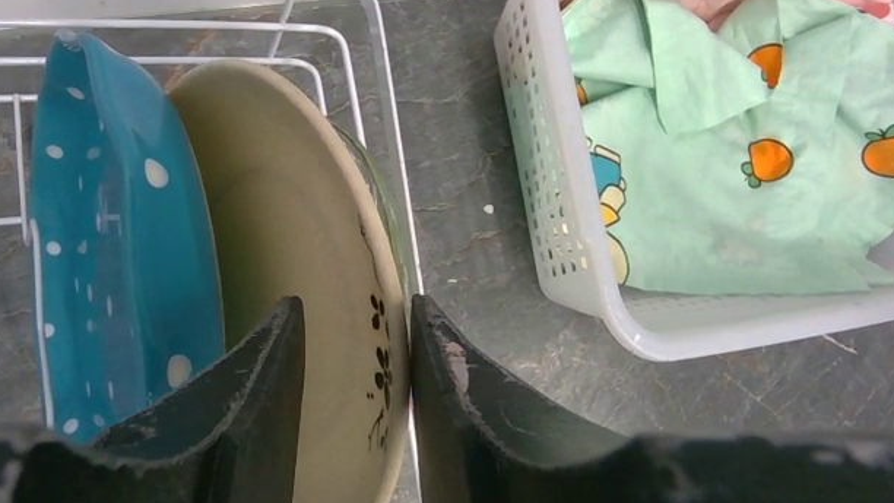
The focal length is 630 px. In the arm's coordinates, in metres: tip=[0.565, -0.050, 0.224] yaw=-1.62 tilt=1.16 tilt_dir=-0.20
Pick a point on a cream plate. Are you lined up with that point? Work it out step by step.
Cream plate: pixel (297, 243)
Going straight down, the gripper lands at: (355, 308)
Gap right in the image ≈ -0.009 m
Gap up in the image ≈ 0.021 m
Image right, in the arm's axes = (cos(yaw), sin(yaw)) = (cos(-1.62), sin(-1.62)) = (-0.049, -0.999)
Image up, in the arm's axes = (-sin(yaw), cos(yaw)) = (0.999, -0.049)
Move = gap right * image right + gap up * image up = -0.009 * (-0.049, -0.999) + 0.021 * (0.999, -0.049) = (0.021, 0.008) m
Goal = tip + move = (0.565, -0.050) + (0.021, 0.008) = (0.586, -0.042) m
Distance to move = sqrt(0.021^2 + 0.008^2) = 0.022 m
Lined up (within 0.02 m)? 0.022 >= 0.02, so no
